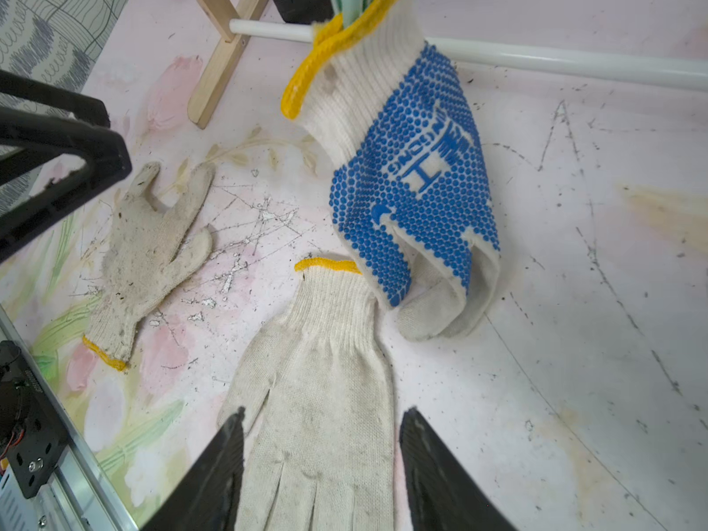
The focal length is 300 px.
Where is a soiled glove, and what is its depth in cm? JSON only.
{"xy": [319, 465], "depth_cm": 21.0}
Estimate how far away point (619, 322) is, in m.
0.169
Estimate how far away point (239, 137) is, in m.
0.325
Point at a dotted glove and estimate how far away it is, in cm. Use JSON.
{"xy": [375, 96], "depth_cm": 16.2}
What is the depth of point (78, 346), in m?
0.355
